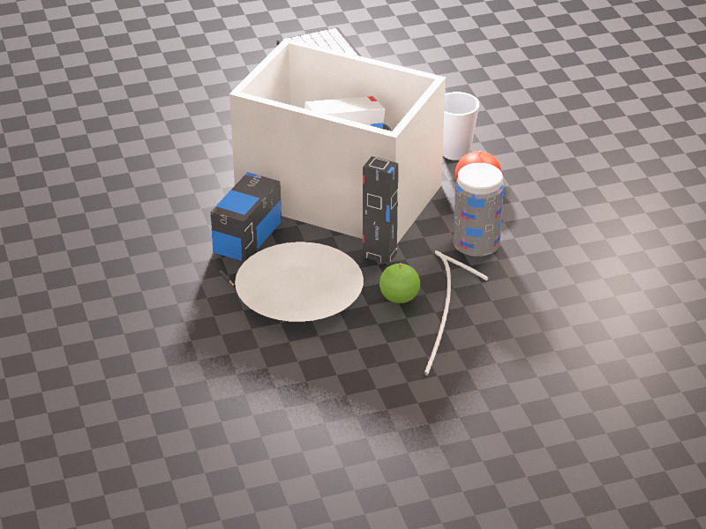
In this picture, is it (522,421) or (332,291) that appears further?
(332,291)

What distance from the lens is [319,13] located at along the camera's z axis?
3469mm

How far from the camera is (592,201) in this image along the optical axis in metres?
2.954

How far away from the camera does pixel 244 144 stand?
112.83 inches

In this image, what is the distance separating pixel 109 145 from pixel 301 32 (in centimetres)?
52.6

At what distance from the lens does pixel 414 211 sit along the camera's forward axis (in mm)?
2895

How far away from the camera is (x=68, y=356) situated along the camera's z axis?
8.640 feet

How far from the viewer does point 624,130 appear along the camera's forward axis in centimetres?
313.1

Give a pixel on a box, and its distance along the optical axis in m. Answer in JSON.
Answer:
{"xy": [379, 209], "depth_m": 2.754}

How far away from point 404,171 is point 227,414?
532 millimetres

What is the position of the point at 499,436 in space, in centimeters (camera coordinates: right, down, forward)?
(21.3, 25.1, 249.2)

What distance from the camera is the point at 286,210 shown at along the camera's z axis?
291.0cm

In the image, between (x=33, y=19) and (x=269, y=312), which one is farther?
(x=33, y=19)

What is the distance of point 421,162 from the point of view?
286.1 cm

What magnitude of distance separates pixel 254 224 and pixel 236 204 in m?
0.045

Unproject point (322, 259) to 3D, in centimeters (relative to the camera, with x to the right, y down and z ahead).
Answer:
(-5.0, -0.8, 280.8)

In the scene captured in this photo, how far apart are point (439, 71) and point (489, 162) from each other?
0.421 metres

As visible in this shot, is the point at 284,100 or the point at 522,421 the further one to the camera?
the point at 284,100
